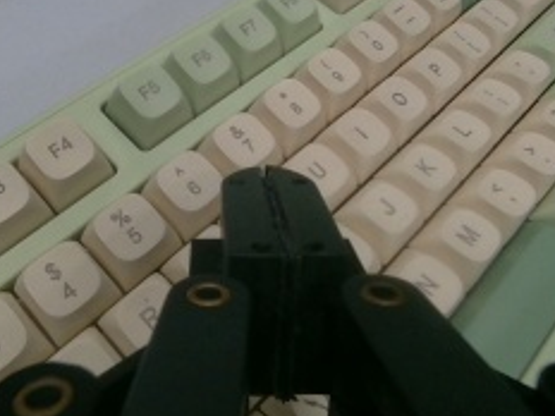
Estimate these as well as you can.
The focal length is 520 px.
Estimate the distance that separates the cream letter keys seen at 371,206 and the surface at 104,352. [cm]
7.4 cm.
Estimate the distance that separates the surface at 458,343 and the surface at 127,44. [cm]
17.1 cm.
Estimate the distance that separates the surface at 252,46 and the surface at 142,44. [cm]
6.5 cm.
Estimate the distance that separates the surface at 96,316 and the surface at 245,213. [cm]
4.8 cm.
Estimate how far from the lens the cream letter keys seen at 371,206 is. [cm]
13.7 cm.
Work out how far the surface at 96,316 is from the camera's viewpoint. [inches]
4.4 in.
